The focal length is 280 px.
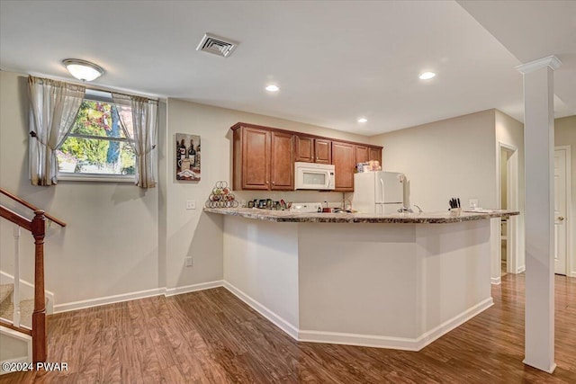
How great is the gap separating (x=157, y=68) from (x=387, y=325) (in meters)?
3.23

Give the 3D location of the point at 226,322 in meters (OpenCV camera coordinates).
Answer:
(-0.61, 1.30, 2.78)

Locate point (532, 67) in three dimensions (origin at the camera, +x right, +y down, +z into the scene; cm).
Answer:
(181, -92, 206)

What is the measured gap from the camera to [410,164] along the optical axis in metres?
5.14

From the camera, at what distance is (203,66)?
2773 mm

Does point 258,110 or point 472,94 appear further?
point 258,110

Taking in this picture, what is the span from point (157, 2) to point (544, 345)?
3.60 meters

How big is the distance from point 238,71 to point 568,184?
5226 millimetres

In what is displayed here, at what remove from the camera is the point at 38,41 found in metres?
2.33

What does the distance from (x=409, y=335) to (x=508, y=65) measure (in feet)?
8.88

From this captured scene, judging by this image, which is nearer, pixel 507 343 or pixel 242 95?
pixel 507 343

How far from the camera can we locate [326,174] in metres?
4.86

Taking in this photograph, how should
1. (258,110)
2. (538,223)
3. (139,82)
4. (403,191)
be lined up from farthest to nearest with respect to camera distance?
(403,191)
(258,110)
(139,82)
(538,223)

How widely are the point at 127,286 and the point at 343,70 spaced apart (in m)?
3.57

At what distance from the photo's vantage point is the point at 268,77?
3062 mm

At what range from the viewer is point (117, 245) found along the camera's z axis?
3.40 m

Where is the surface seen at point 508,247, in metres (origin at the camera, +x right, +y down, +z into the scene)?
(3.63, 0.92, 4.59)

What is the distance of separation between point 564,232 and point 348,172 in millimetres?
3458

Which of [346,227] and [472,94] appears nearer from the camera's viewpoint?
[346,227]

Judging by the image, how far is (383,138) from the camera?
568cm

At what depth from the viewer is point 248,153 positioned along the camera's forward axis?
13.0 feet

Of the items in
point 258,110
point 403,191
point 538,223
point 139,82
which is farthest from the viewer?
point 403,191

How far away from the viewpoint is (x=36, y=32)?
7.22 feet
